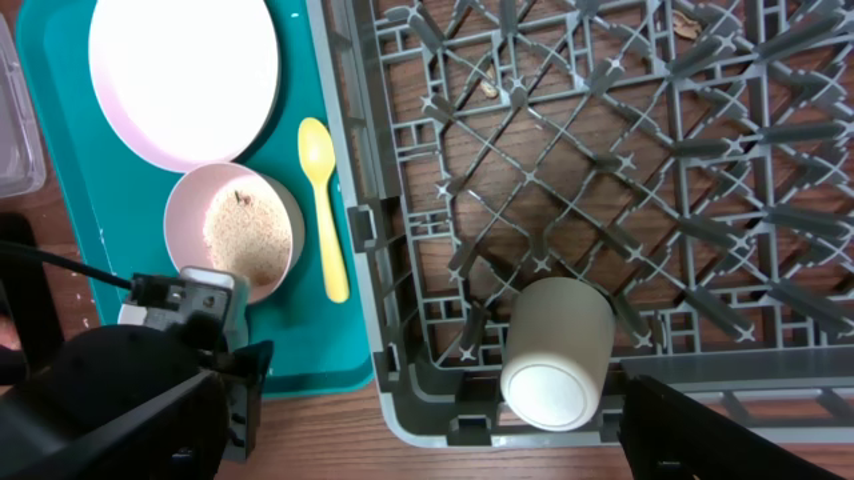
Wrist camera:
Width-wise, the white cup at pixel <562, 320> comes in at 60 millimetres.
Comparing how far the white cup at pixel <562, 320> and the teal tray are from the camera, the farther is the teal tray.
Tip to tip, the white cup at pixel <562, 320> measures about 102 millimetres.
The estimated depth of the grey rack from the camera is 298 millimetres.
